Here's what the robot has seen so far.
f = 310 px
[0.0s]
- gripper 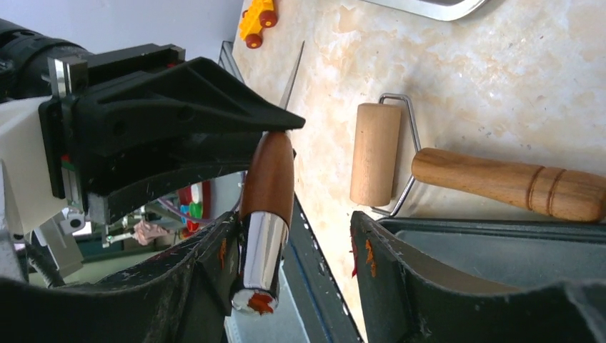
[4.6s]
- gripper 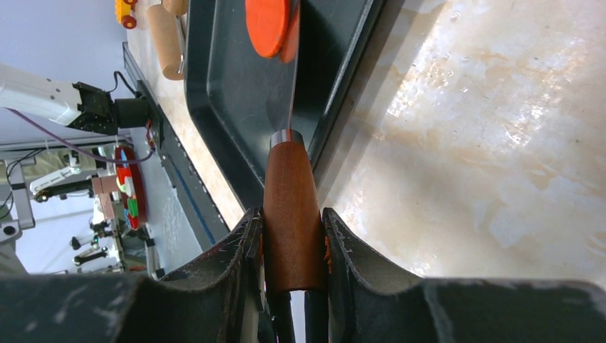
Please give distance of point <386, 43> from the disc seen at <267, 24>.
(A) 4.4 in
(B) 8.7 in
A

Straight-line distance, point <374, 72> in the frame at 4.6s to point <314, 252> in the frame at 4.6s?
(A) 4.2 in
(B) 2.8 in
A

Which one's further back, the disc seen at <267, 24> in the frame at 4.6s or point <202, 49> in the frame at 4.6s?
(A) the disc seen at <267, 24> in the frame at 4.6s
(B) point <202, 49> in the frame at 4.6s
B

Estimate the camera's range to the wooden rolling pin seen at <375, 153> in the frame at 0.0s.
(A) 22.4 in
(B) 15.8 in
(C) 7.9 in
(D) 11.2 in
D

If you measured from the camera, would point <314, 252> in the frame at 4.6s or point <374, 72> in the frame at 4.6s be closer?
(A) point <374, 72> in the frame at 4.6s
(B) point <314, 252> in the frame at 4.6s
B

